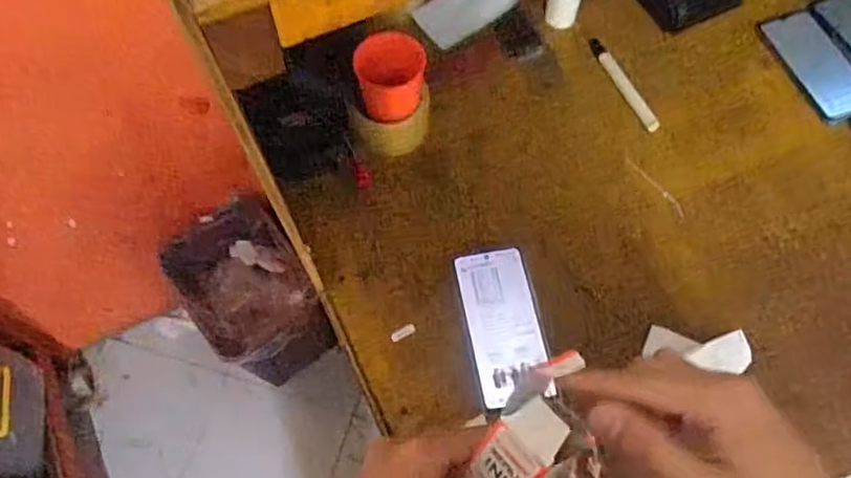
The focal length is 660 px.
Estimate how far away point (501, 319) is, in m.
0.664
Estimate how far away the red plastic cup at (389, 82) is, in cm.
69.3
